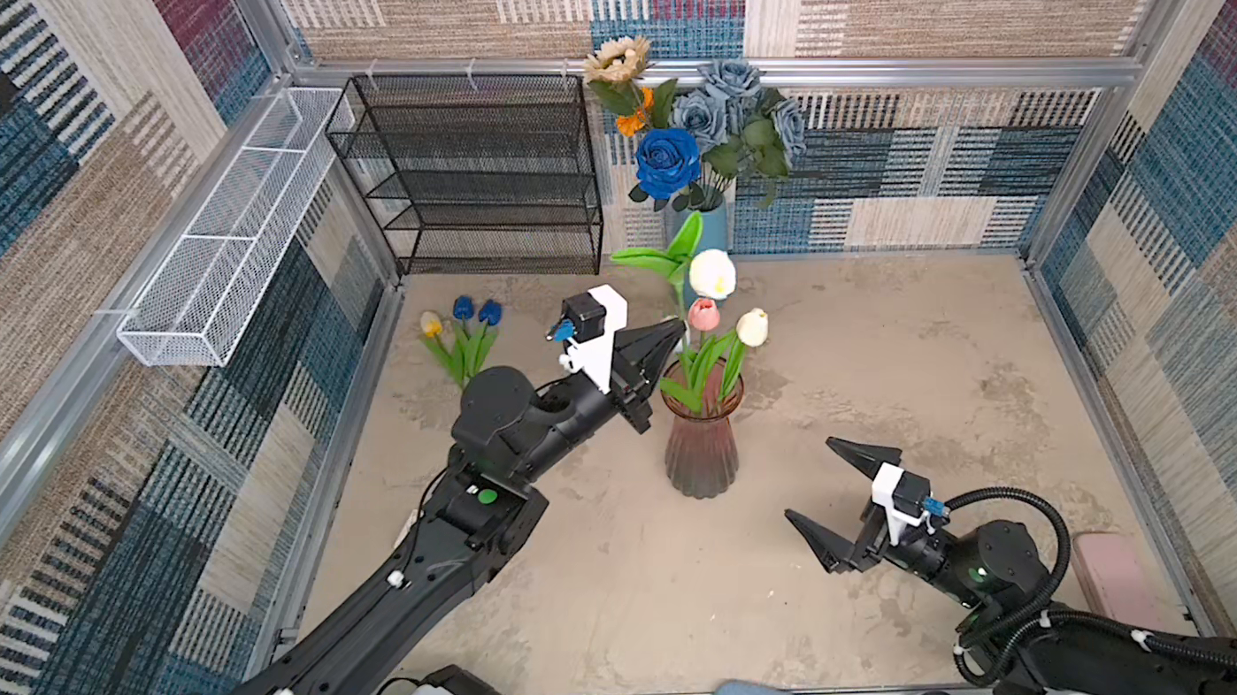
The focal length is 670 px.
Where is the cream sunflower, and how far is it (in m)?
(612, 72), 0.865 m
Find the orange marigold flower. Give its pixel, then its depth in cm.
(629, 126), 95.9 cm
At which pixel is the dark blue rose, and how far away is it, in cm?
(669, 160), 71.7 cm
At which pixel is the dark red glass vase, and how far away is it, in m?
(702, 451), 0.961 m
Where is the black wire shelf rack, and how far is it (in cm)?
(470, 175), 113.1 cm
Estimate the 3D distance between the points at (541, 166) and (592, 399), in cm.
63.8
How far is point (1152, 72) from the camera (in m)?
0.973
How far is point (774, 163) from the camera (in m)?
0.903
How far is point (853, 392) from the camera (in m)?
1.054
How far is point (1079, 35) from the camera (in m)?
0.970
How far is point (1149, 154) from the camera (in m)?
0.977
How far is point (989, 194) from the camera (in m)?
1.201
